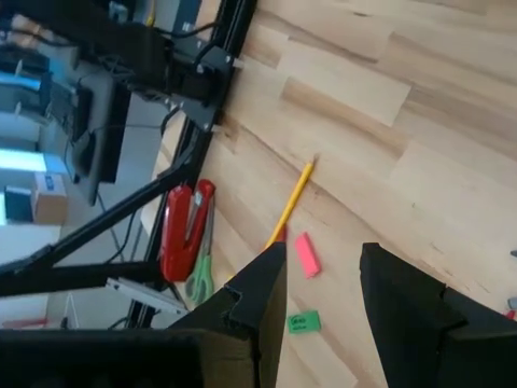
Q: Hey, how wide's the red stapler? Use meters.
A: 0.063 meters, roughly.
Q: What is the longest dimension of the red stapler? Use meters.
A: It's 0.156 meters long.
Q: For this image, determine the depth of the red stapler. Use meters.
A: It's 0.556 meters away.
